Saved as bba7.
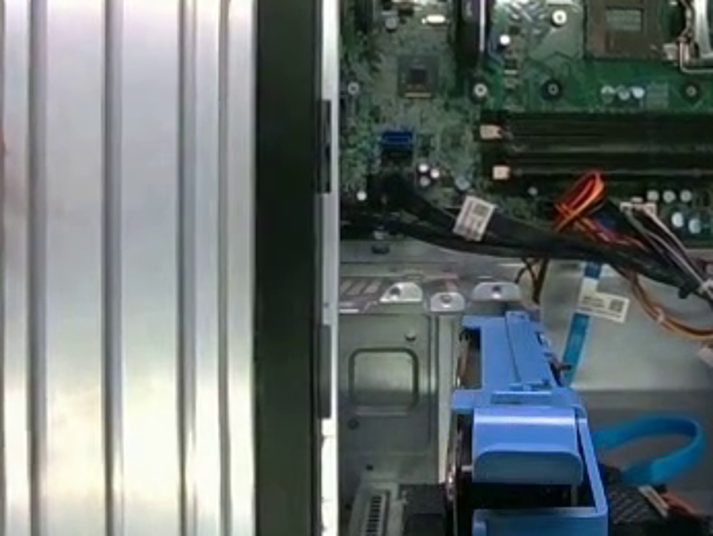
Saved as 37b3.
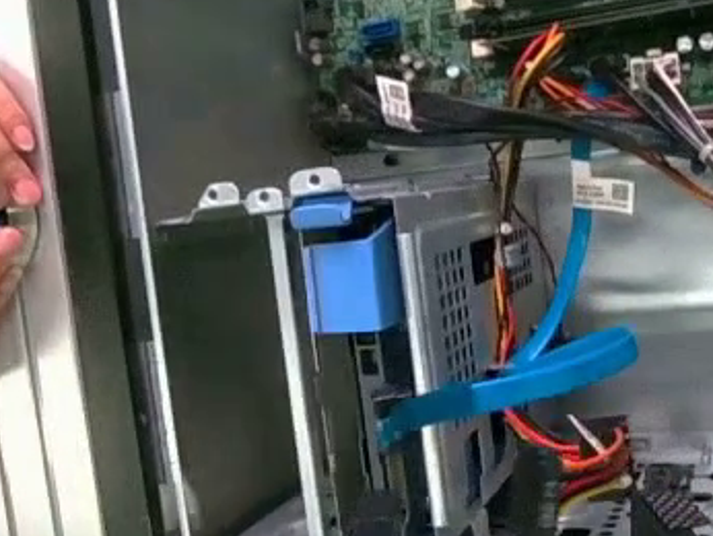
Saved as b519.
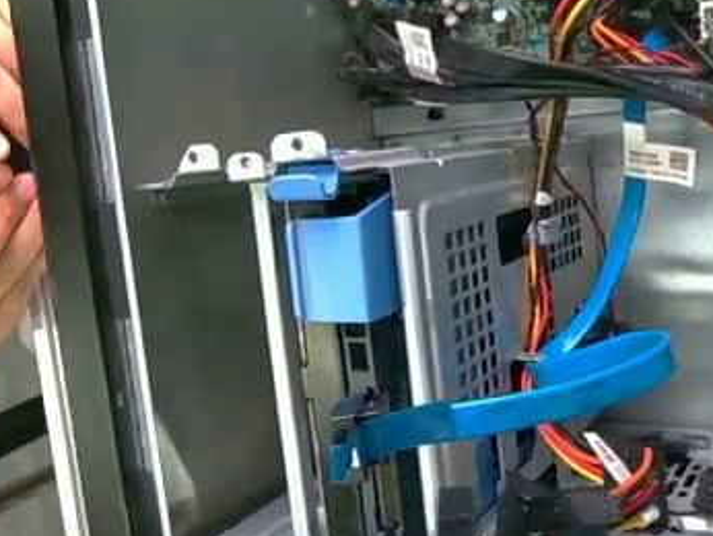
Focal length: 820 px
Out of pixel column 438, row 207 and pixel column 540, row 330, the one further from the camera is pixel column 540, row 330.
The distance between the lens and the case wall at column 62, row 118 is 22.7 cm.
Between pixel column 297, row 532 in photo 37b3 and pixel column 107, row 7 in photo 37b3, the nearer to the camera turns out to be pixel column 107, row 7 in photo 37b3.
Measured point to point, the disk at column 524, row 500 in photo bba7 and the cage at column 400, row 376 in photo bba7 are 32.0 cm apart.
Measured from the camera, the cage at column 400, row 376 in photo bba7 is 44.8 cm away.
